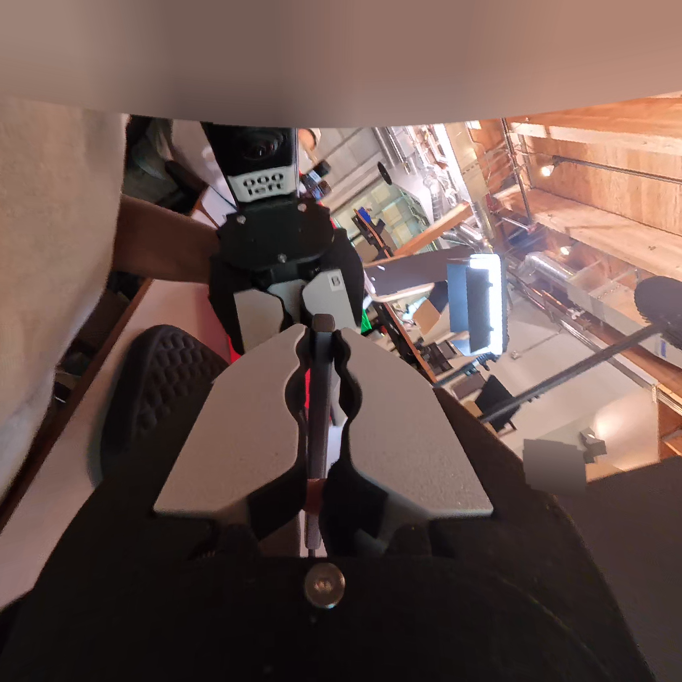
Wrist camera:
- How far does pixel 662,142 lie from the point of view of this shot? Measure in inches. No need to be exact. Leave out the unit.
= 102
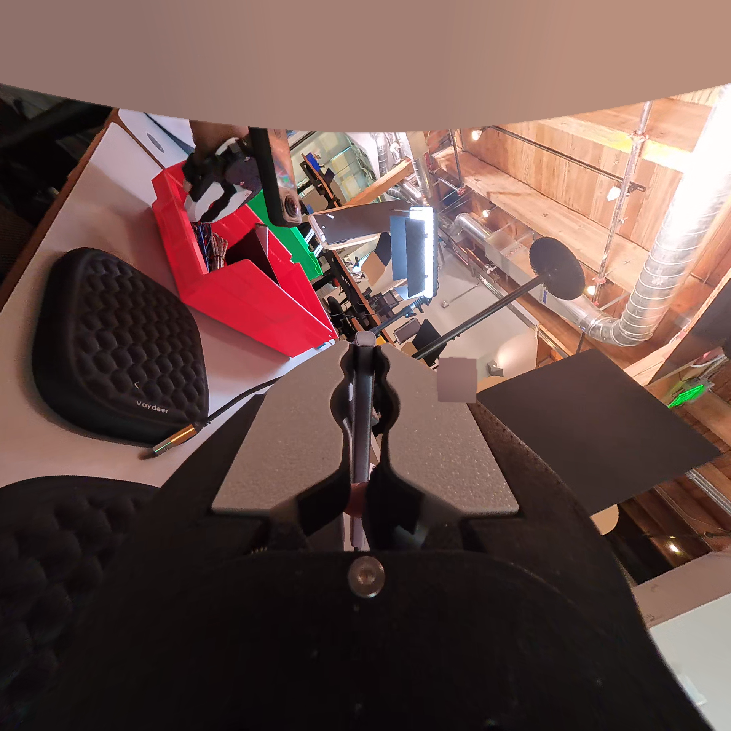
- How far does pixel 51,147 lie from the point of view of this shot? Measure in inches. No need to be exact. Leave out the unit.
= 26
